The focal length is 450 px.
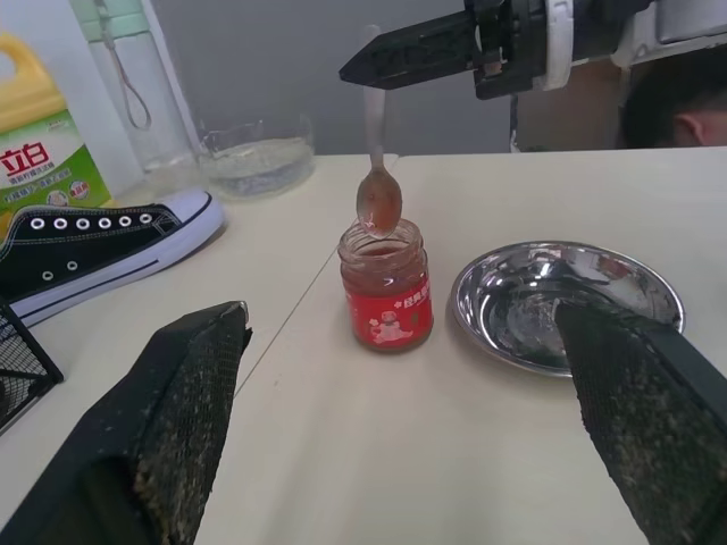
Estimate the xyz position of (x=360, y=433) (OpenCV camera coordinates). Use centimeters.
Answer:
(-0.2, 8.9, 25.5)

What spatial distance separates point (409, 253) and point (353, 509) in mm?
137

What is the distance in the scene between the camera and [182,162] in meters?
0.575

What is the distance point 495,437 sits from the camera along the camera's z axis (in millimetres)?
238

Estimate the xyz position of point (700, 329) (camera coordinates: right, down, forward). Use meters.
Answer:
(0.208, 0.033, 0.275)

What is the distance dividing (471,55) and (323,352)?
0.675ft

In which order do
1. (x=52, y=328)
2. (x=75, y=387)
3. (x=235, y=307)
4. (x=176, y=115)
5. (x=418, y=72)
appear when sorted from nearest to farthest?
1. (x=235, y=307)
2. (x=418, y=72)
3. (x=75, y=387)
4. (x=52, y=328)
5. (x=176, y=115)

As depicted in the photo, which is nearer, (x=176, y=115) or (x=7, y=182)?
(x=7, y=182)

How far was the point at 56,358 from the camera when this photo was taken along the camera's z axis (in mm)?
356

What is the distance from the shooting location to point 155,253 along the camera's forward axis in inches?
17.11

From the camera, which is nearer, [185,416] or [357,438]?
[185,416]

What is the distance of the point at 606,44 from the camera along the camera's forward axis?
20.4 cm

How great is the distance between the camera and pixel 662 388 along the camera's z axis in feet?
0.213

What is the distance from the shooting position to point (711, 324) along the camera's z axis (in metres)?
0.278

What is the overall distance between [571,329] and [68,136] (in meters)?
0.545

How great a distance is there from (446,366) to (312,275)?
16.0 centimetres

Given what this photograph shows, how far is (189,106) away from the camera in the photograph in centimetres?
76.5

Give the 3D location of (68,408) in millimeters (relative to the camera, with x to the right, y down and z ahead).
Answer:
(-205, 92, 309)

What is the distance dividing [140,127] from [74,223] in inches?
6.89

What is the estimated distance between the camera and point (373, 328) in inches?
11.08

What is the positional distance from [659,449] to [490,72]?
19.4 centimetres

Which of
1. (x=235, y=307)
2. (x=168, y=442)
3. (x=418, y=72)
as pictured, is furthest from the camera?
(x=418, y=72)

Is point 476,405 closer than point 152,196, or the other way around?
point 476,405
